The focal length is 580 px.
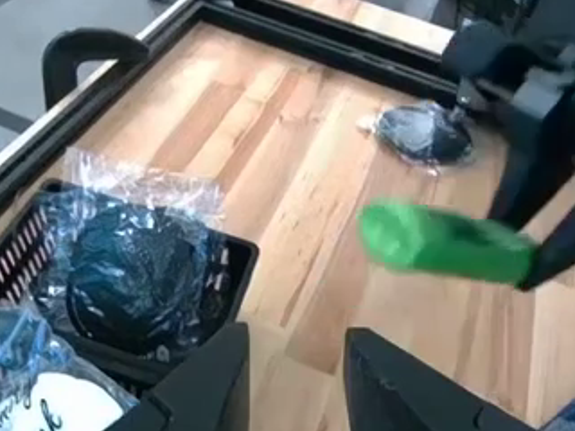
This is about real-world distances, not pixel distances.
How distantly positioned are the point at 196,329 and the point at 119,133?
0.233 meters

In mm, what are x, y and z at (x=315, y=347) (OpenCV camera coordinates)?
(19, 94, 408)

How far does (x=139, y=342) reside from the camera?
14.23 inches

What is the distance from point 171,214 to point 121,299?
0.062 meters

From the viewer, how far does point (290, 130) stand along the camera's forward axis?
58.1cm

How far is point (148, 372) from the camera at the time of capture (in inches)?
12.12

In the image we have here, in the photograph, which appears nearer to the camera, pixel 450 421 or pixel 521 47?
pixel 450 421

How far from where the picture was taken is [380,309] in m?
0.445

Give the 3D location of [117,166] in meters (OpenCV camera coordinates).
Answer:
(-0.113, -0.032, 0.380)

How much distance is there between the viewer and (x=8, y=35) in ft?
7.188

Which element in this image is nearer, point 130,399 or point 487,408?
point 487,408

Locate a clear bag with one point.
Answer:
(130, 264)

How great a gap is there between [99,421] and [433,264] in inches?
7.17

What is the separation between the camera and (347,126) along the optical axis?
1.975ft

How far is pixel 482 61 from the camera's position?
12.00 inches

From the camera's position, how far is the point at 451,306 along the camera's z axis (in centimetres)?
46.1

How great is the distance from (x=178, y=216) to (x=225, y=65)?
31.6 centimetres

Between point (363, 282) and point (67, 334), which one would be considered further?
point (363, 282)

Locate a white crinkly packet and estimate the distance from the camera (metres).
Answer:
(33,421), 0.285 metres
